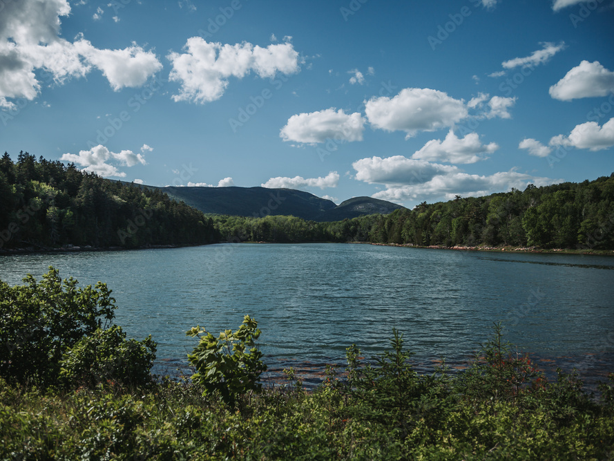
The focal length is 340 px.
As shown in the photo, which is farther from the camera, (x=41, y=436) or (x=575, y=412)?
(x=575, y=412)

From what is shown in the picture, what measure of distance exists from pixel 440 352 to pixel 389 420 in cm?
1235

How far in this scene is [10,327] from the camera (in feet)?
29.0

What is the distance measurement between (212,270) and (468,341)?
44965 millimetres

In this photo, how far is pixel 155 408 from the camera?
636 cm

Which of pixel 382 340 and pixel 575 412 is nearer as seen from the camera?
pixel 575 412

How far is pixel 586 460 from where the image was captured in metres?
4.76

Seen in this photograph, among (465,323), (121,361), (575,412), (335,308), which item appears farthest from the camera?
(335,308)

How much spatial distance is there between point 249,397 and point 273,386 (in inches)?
127

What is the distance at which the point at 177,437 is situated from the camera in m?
5.26

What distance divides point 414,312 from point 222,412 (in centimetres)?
2239

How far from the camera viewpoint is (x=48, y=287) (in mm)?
9882

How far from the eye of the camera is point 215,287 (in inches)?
1498

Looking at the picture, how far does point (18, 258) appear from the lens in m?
68.1

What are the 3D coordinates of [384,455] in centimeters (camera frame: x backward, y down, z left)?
(-472, 314, -108)

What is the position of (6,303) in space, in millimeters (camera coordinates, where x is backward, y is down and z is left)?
(-9001, 1929, 7928)

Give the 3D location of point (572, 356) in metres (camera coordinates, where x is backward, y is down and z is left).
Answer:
(-16.78, 6.27, -13.18)

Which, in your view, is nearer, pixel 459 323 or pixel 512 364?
pixel 512 364

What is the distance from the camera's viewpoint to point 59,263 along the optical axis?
60828 millimetres

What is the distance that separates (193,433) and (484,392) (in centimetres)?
708

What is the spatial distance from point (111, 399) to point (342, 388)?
553 centimetres

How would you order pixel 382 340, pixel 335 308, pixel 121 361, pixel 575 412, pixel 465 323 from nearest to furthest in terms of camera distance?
pixel 575 412 → pixel 121 361 → pixel 382 340 → pixel 465 323 → pixel 335 308

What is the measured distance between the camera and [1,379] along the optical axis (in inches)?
289
